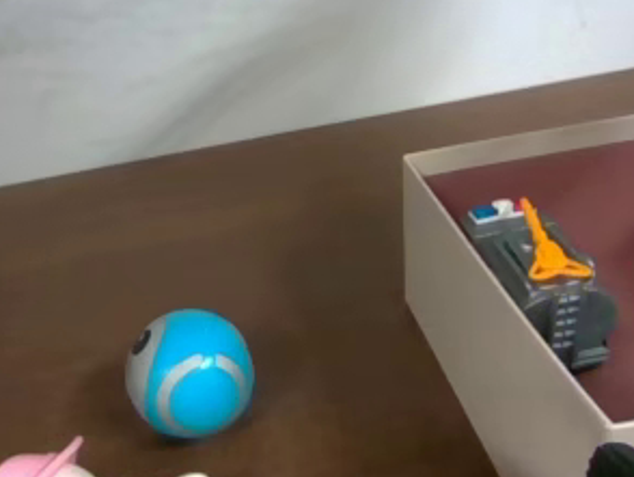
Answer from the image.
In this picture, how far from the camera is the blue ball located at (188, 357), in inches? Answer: Roughly 12.0 inches.
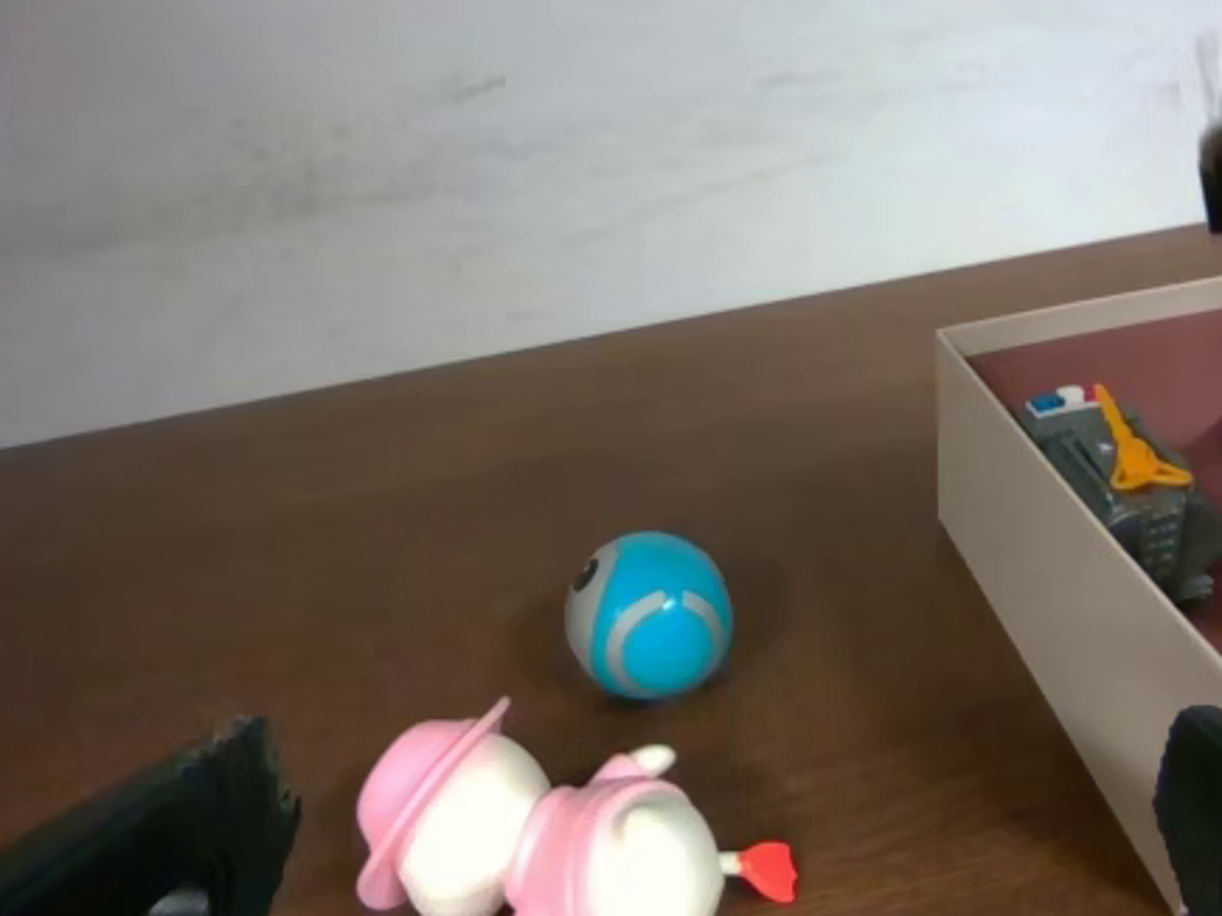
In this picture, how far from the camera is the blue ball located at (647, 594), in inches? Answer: Roughly 11.9 inches.
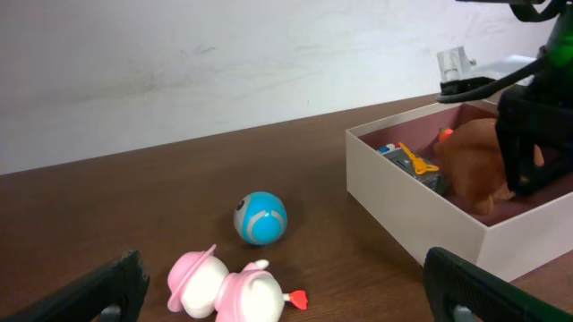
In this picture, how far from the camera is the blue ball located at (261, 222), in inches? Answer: Roughly 11.9 inches.
